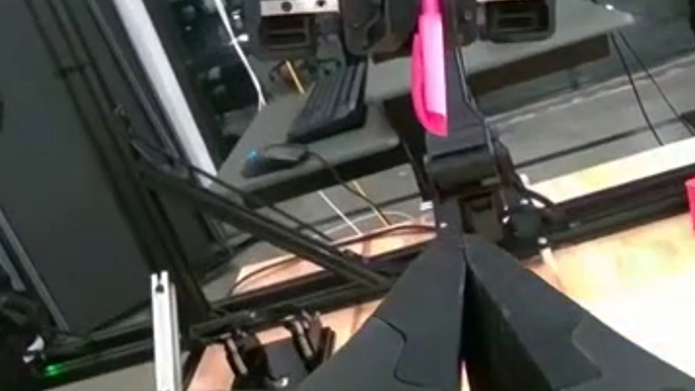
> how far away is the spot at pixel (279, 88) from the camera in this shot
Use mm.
3806 mm.
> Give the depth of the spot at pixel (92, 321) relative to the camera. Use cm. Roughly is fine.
298 cm.
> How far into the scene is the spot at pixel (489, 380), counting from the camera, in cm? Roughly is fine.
8 cm.
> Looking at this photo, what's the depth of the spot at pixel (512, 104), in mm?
3620 mm.
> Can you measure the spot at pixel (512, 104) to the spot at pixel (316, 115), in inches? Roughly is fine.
104 in.
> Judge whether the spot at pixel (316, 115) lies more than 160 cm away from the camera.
No.
